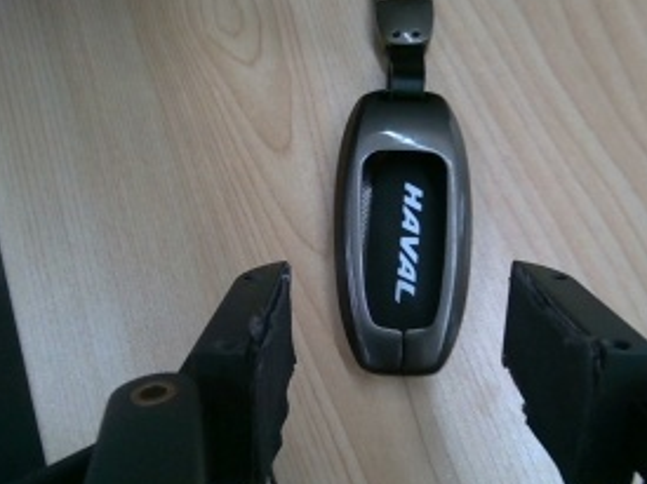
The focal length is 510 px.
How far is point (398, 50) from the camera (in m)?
0.173
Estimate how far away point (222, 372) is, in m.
0.068
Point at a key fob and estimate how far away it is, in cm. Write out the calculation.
Location: (403, 196)
Edge pixels: (402, 97), (402, 372)
Apparent size = 372 - 97 = 275 px
True size ≈ 8.4 cm
Distance = focal length * true size / apparent size = 510 * 8.4 / 275 = 15.6 cm
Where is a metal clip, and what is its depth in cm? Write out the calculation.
Location: (396, 34)
Edge pixels: (382, 42), (427, 42)
Apparent size = 427 - 382 = 45 px
True size ≈ 1.5 cm
Distance = focal length * true size / apparent size = 510 * 1.5 / 45 = 17.0 cm
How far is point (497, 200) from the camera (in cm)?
17.1
